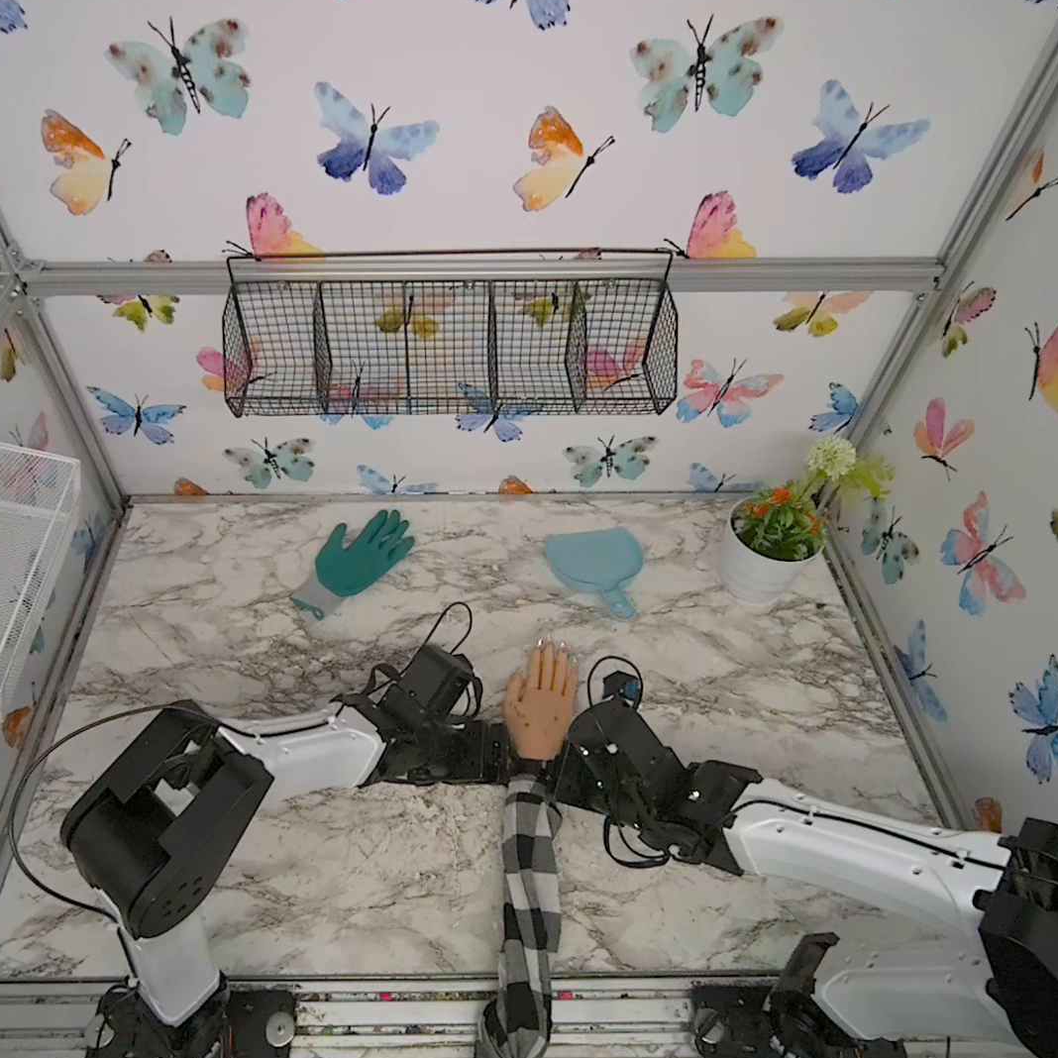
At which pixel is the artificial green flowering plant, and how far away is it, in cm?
(768, 521), 97.3 cm
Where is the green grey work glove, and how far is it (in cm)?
(343, 570), 113.5 cm
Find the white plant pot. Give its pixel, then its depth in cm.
(774, 552), 102.8 cm
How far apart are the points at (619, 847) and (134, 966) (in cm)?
54.2
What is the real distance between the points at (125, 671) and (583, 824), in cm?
64.0
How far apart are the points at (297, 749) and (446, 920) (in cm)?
38.2
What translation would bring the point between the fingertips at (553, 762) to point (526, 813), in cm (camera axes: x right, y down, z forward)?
-3.5, 5.1, -2.8
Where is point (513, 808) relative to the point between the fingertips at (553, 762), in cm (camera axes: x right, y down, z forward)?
-4.8, 4.8, -1.9
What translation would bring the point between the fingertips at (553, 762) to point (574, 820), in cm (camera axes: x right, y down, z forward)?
3.0, 7.8, 2.9
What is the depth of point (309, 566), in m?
1.141
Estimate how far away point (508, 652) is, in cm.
104.7
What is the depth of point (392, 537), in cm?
117.0
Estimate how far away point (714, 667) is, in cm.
103.6
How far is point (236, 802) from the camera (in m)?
0.474
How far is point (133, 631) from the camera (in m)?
1.071
